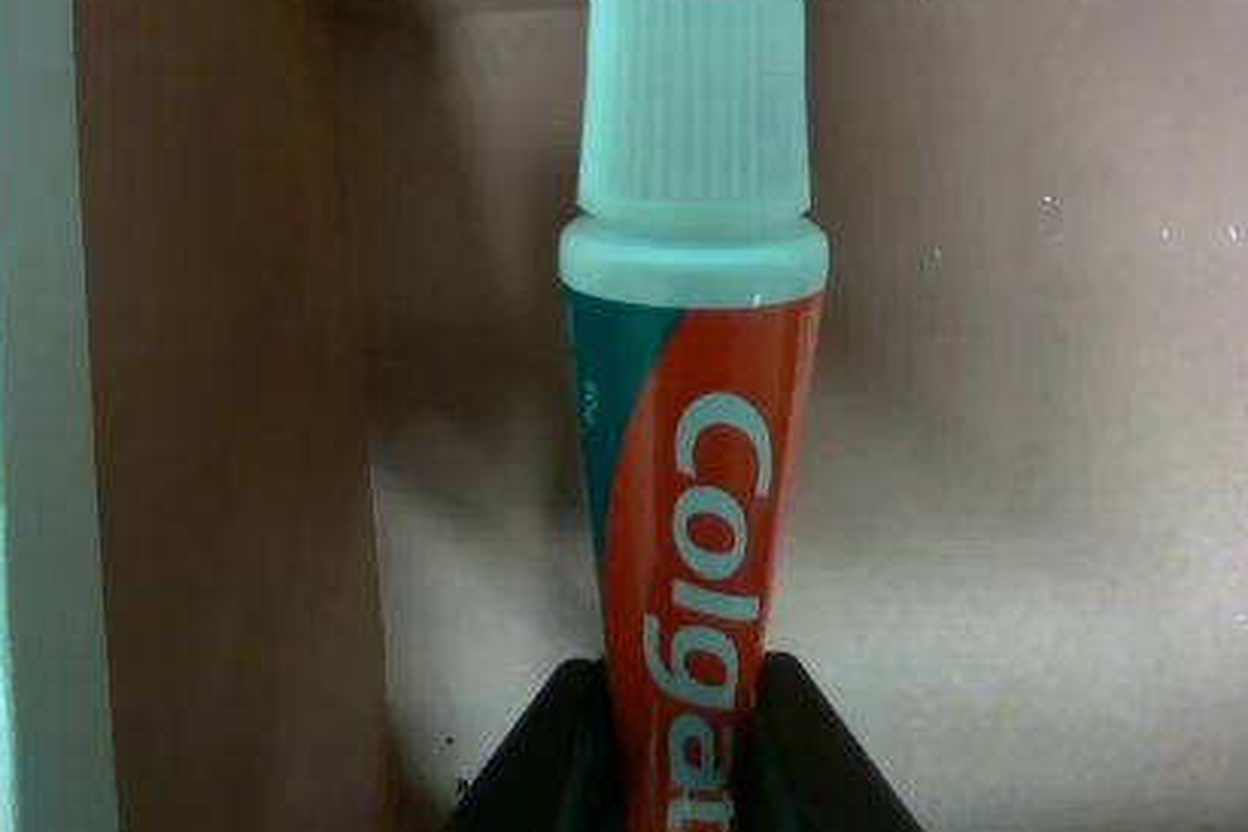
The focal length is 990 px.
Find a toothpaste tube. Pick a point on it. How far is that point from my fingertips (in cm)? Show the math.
Where the fingertips would meet: pixel (648, 706), depth: about 9.5 cm
Toothpaste tube: pixel (693, 247), depth: about 6.8 cm
Ahead = object depth - fingertip depth = 6.8 - 9.5 = -2.7 cm
Right of the fingertips: about 0.3 cm
Down from the fingertips: about -4.1 cm
Distance = sqrt(ahead^2 + right^2 + down^2) = sqrt((-2.7)^2 + 0.3^2 + (-4.1)^2) = 4.9 cm
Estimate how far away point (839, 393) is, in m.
0.157
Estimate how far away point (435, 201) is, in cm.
15.7
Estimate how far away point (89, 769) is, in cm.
7.2
